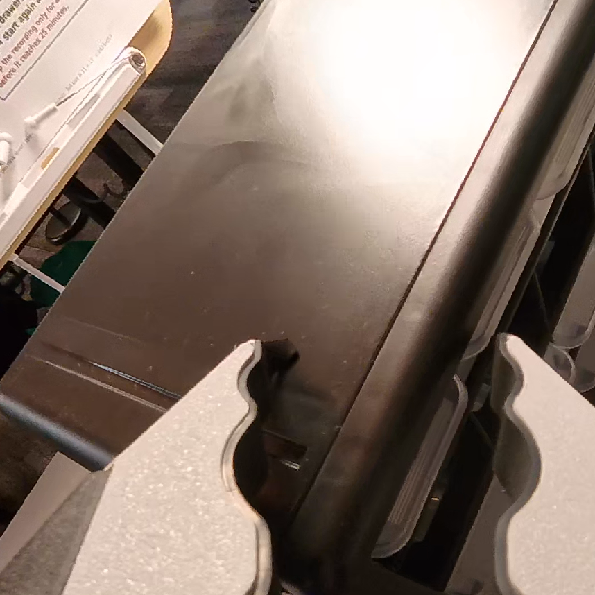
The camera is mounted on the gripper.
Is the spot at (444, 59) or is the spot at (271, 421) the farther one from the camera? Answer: The spot at (444, 59).
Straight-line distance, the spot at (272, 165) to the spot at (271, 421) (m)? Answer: 0.099 metres.
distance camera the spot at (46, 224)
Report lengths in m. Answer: 2.804 metres.
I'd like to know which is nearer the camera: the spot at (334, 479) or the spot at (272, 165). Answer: The spot at (334, 479).
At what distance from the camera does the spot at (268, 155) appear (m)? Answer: 0.212 metres.
